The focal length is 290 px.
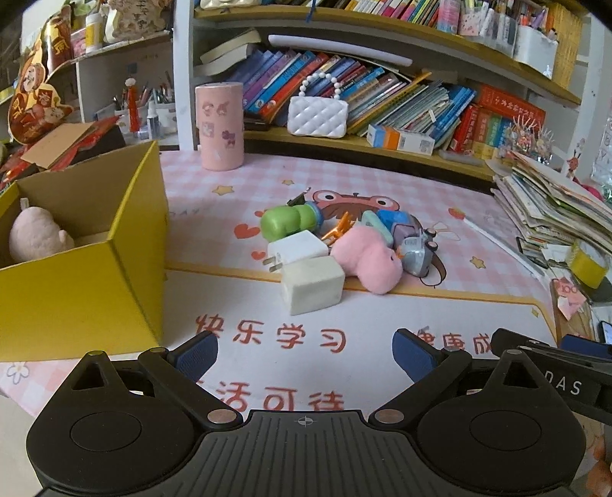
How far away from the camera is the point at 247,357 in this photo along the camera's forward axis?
22.6cm

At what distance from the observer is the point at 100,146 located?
517mm

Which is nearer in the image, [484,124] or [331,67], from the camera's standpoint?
[331,67]

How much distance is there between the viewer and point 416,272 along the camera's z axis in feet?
1.014

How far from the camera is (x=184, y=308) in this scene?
256 mm

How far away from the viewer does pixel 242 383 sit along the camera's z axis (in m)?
0.207

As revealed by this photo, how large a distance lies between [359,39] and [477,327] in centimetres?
62.4

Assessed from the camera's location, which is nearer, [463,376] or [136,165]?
[463,376]

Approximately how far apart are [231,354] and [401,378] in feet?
0.478

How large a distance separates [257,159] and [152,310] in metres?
0.418

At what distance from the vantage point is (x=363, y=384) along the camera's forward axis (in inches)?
8.47

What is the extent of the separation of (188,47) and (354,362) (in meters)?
0.628

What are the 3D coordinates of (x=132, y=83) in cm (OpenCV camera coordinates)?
(-40.6, -42.1, 47.2)

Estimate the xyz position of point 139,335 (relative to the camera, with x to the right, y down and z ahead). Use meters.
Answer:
(-0.138, 0.058, 0.200)

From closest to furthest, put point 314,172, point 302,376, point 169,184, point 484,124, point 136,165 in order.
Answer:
point 302,376, point 136,165, point 169,184, point 314,172, point 484,124

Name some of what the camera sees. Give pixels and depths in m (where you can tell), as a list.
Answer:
- white quilted purse [318,117]: 0.533 m
- white plug [297,250]: 0.295 m
- pale pink plush [36,235]
- white cube charger [312,285]: 0.248 m
- yellow box [82,283]: 0.150 m
- green toy [289,224]: 0.318 m

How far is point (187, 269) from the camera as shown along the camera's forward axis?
29.6 cm

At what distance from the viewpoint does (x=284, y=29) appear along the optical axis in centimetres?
47.9
